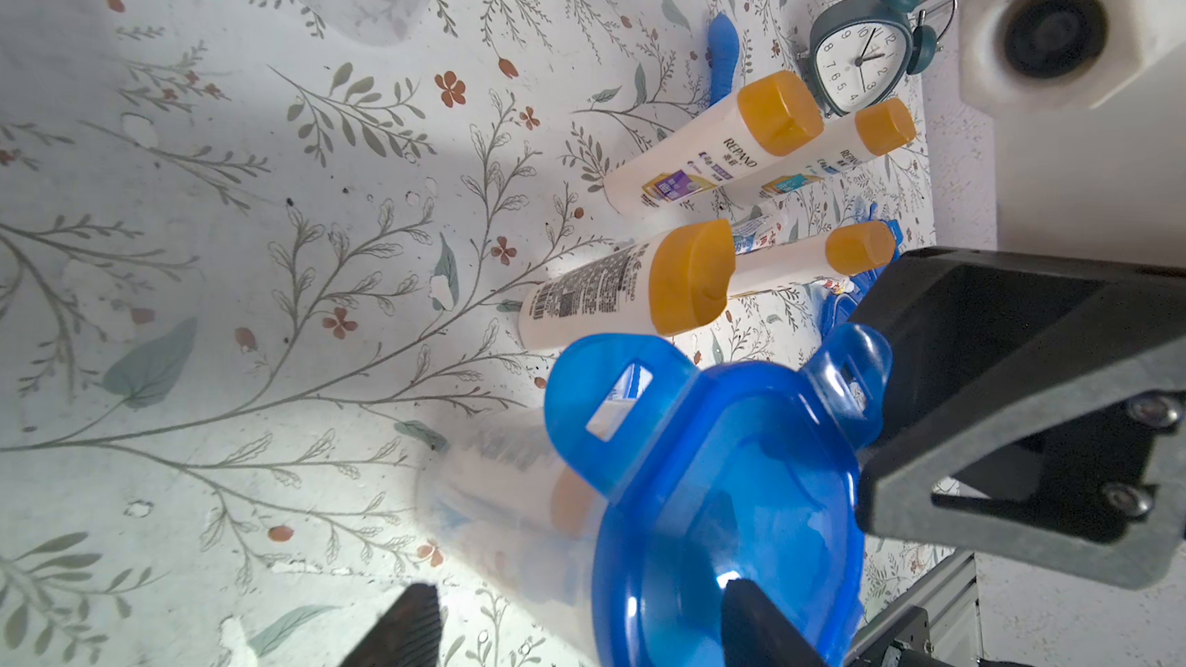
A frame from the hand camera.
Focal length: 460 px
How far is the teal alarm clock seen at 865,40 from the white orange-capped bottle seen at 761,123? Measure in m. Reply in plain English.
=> The actual distance between the teal alarm clock seen at 865,40 and the white orange-capped bottle seen at 761,123 is close to 0.311 m.
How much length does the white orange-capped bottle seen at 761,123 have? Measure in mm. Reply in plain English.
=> The object referred to as the white orange-capped bottle seen at 761,123 is roughly 115 mm long.
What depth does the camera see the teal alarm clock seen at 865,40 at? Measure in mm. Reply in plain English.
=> Looking through the camera, the teal alarm clock seen at 865,40 is about 413 mm away.
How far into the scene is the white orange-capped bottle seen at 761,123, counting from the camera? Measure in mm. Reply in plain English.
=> The range from the camera to the white orange-capped bottle seen at 761,123 is 210 mm.
